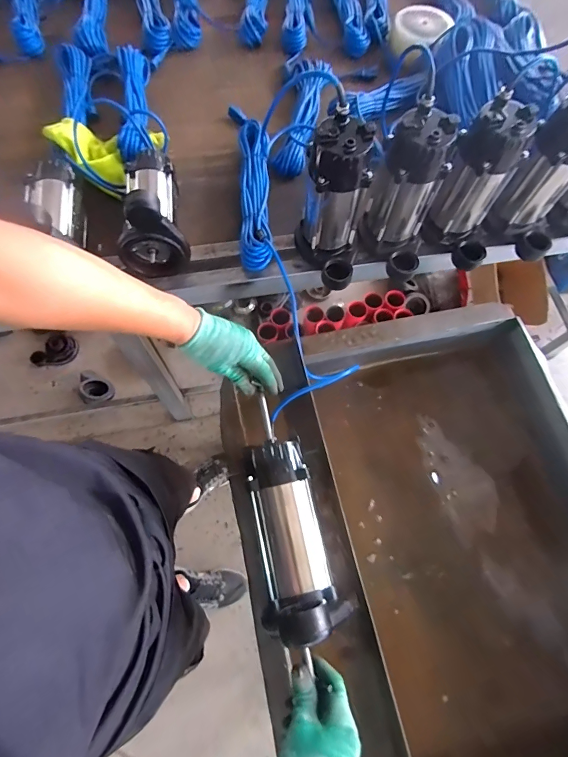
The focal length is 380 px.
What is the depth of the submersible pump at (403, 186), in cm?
64.4
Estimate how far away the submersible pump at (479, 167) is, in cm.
66.8
